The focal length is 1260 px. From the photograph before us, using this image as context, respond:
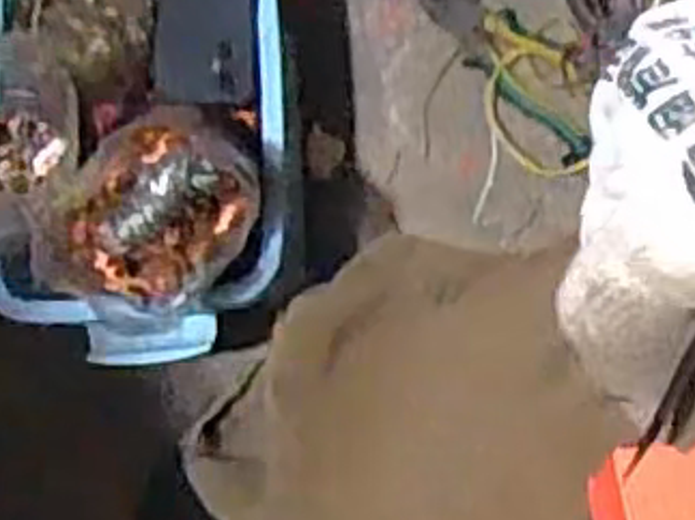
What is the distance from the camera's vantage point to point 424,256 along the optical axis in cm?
51.2

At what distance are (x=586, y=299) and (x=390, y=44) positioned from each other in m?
0.71

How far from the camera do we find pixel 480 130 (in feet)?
3.03

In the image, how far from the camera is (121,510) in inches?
35.90

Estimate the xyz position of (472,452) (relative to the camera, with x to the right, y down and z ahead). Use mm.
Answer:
(41, 64, 418)

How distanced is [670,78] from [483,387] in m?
0.20

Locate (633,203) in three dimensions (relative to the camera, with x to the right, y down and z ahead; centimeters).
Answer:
(5.8, -1.2, 25.3)

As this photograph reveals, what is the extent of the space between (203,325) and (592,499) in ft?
1.48

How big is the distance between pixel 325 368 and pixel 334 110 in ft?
1.62

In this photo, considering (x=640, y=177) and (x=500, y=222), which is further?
(x=500, y=222)

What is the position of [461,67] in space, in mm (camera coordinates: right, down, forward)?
(85, -143, 934)

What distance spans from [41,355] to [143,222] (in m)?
0.30

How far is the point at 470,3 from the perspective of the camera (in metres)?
0.94

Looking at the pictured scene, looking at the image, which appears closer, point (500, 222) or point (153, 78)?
point (153, 78)

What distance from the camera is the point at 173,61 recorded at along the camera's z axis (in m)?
0.82

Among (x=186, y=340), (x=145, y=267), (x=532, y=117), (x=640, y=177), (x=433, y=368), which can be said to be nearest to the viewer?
(x=640, y=177)

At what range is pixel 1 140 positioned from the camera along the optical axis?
0.80m

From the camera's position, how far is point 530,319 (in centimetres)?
45.7

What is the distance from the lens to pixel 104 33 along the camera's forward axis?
83.9cm

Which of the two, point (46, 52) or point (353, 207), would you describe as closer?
point (46, 52)

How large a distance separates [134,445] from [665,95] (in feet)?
2.35

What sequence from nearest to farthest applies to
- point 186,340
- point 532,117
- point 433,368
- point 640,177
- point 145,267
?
point 640,177 < point 433,368 < point 145,267 < point 186,340 < point 532,117

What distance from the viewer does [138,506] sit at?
91.1 centimetres
